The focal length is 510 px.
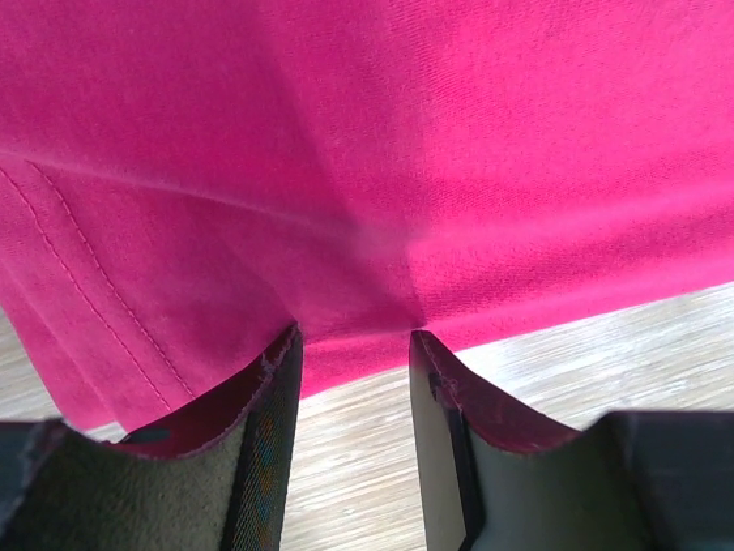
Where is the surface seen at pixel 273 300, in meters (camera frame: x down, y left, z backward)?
(0.007, 0.026, -0.144)

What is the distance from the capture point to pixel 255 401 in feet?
0.295

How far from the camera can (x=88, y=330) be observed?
0.458 ft

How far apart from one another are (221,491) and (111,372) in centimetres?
10.2

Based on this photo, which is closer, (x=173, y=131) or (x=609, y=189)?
(x=173, y=131)

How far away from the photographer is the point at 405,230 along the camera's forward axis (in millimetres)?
133

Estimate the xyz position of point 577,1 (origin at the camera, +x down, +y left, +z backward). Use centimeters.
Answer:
(-5.6, -4.3, -10.3)

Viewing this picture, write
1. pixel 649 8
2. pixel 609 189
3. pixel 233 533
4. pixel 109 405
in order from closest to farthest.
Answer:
pixel 233 533 → pixel 649 8 → pixel 609 189 → pixel 109 405

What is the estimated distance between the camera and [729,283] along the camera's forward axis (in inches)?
6.60

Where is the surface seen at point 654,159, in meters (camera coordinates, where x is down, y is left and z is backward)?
(-0.030, -0.074, -0.131)

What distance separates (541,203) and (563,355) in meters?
0.069

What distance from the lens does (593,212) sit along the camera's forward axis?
138 mm

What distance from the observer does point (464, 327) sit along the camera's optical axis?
0.159 m

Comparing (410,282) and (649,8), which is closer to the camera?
(649,8)

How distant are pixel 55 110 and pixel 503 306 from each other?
4.89 inches

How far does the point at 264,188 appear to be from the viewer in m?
0.122

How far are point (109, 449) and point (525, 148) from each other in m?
0.109

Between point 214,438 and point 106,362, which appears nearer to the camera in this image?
point 214,438

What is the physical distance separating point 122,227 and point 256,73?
2.01 inches

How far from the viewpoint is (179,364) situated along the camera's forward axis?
15.2 centimetres

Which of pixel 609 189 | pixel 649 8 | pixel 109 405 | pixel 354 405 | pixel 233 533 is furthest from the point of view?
pixel 354 405

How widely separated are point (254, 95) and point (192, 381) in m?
0.090

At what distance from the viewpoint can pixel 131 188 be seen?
11.8 centimetres
